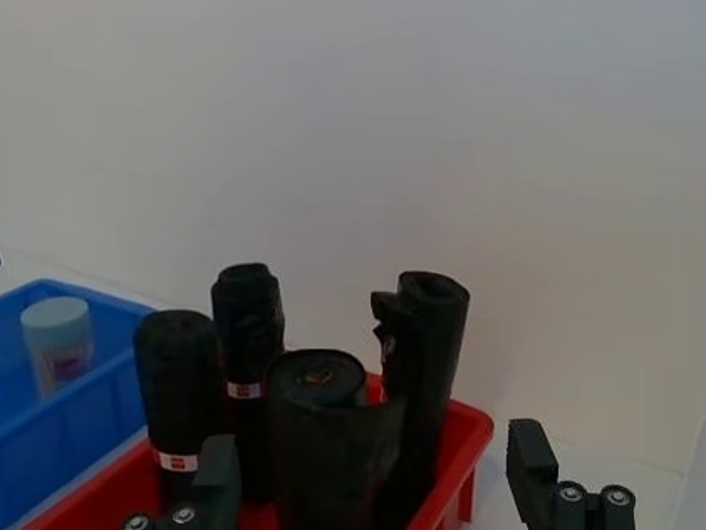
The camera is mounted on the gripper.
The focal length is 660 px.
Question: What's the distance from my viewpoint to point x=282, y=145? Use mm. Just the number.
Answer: 560

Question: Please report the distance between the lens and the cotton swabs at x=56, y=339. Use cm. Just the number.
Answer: 51.1

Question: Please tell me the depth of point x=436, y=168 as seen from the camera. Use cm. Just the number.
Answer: 49.0

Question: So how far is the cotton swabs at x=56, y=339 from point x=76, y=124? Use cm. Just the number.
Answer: 28.3

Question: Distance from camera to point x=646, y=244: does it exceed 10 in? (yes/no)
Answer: Yes.

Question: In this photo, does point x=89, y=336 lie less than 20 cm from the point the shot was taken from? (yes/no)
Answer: No.

